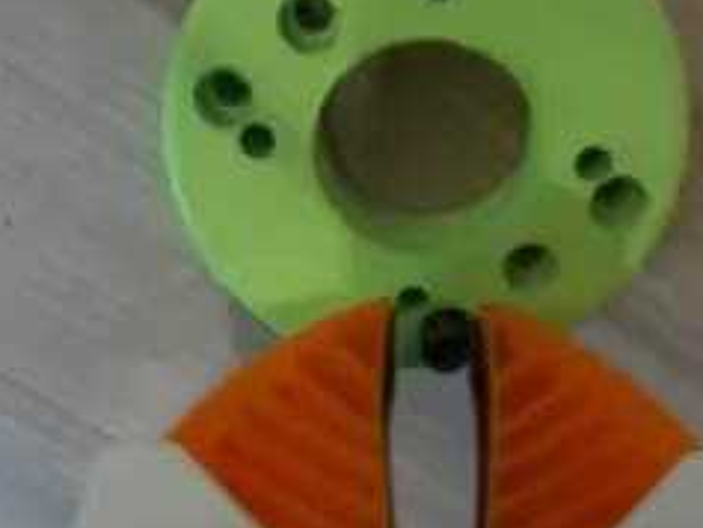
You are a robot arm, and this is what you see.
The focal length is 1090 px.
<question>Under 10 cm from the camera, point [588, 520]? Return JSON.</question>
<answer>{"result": false}</answer>
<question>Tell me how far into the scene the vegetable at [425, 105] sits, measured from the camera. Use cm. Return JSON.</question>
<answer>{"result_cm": 20.4}</answer>
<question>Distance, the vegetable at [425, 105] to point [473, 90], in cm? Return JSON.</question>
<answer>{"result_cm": 0.9}</answer>
